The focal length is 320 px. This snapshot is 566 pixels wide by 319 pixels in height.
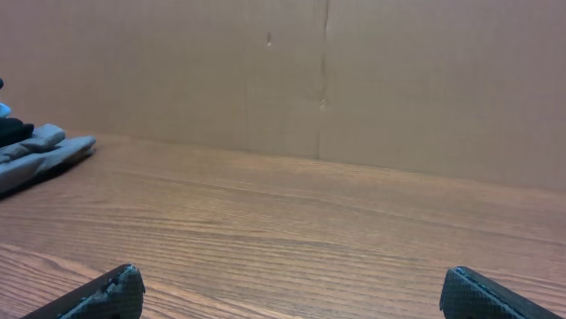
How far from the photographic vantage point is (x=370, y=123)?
589mm

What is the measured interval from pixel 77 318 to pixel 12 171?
1.828 feet

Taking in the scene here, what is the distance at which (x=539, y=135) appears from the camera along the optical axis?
515mm

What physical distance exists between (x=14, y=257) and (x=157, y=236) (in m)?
0.157

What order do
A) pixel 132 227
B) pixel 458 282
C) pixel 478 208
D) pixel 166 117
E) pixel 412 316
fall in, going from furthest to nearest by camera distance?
pixel 166 117 → pixel 478 208 → pixel 132 227 → pixel 412 316 → pixel 458 282

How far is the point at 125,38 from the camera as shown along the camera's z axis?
66.1 cm

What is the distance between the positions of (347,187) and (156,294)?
33.4cm

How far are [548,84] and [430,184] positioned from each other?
0.232 m

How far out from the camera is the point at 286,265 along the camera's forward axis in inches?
14.56

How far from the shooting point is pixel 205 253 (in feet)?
1.271

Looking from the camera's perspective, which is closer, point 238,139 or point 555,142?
point 555,142

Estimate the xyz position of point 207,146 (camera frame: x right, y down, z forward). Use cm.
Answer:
(-16.5, -2.8, 70.9)

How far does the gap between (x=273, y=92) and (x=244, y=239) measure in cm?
30.8

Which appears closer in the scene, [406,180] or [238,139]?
[406,180]

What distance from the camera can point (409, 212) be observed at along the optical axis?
47.4 centimetres

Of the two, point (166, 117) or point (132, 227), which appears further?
point (166, 117)

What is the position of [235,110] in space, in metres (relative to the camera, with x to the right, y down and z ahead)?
(-0.095, -0.098, 0.656)

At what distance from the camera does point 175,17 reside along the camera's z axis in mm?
614

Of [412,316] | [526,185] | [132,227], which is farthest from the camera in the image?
[526,185]

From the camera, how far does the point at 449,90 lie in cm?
53.0

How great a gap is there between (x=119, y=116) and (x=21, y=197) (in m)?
0.289

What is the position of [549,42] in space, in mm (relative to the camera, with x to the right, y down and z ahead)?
(396, -174, 466)

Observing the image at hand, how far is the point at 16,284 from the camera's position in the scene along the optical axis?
34.0 centimetres
